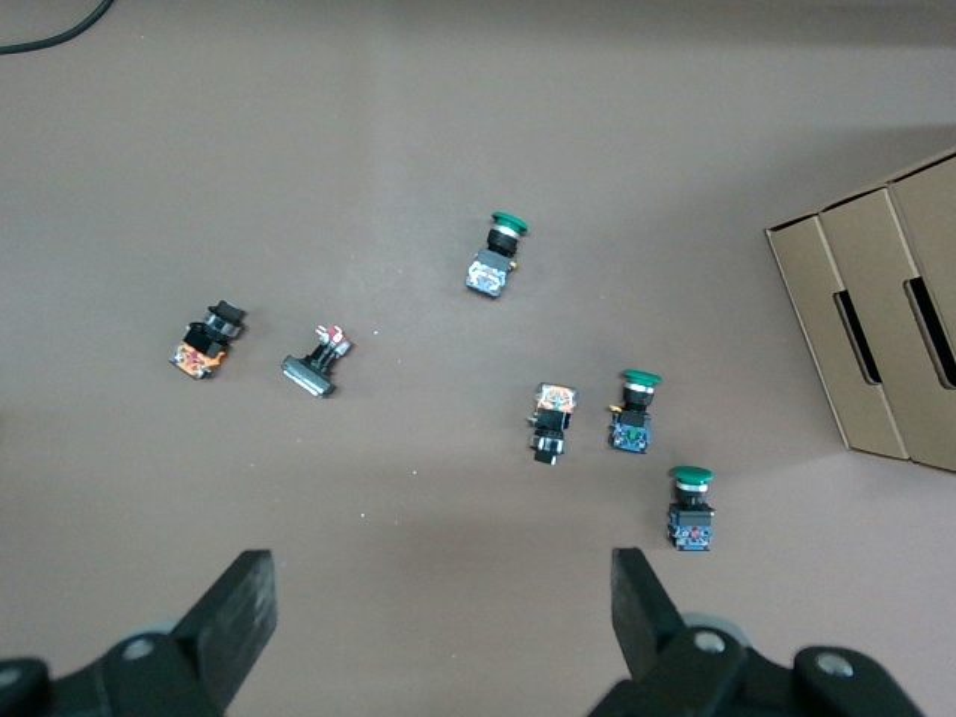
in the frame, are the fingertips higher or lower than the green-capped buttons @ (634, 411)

Lower.

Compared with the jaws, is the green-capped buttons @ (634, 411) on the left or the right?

Right.

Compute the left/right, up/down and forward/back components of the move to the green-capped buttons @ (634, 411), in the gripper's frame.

Right: 16.2 cm, down: 3.5 cm, forward: 39.5 cm.

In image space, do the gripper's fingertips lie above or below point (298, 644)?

Above.

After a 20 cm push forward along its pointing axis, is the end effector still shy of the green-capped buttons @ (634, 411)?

Yes.

